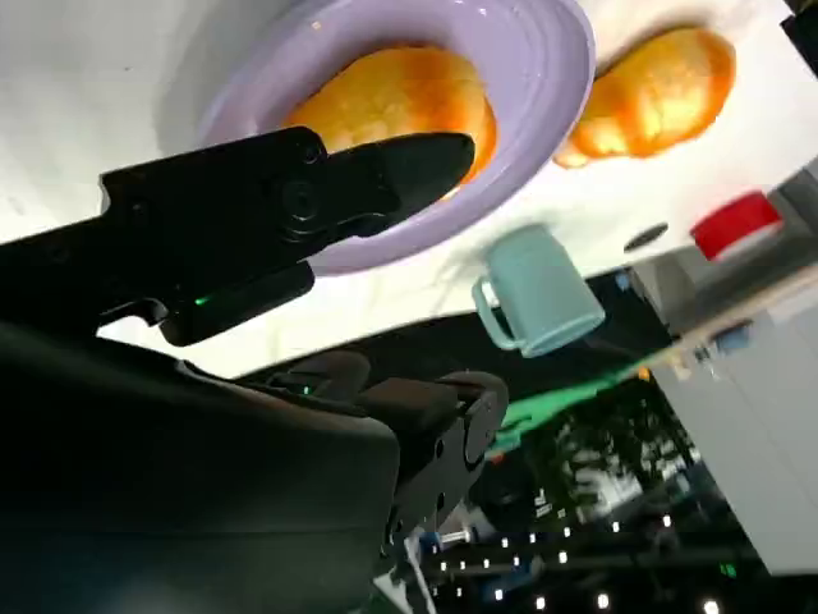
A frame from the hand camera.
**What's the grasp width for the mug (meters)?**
0.094 m

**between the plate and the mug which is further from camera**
The mug

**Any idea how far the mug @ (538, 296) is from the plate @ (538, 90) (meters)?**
0.189 m

